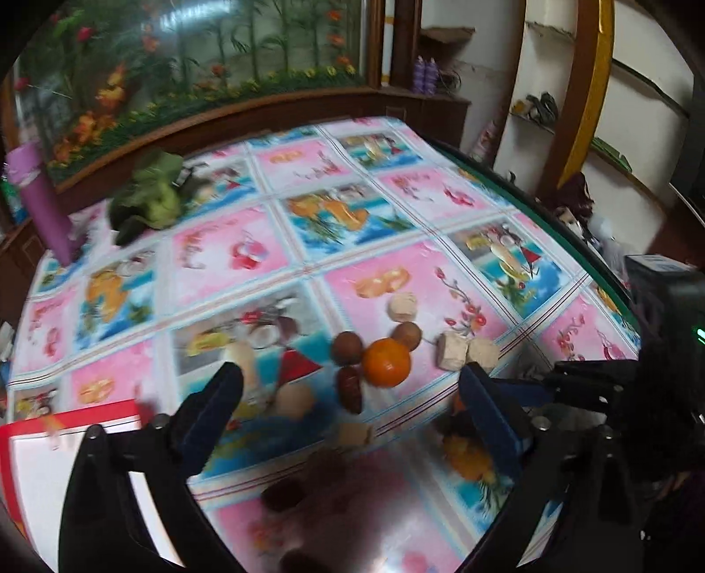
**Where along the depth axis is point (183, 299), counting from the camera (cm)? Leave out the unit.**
21.2

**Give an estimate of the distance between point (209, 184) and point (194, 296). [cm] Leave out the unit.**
22.0

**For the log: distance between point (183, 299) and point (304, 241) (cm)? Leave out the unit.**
13.0

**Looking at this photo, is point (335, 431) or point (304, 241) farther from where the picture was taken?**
point (304, 241)

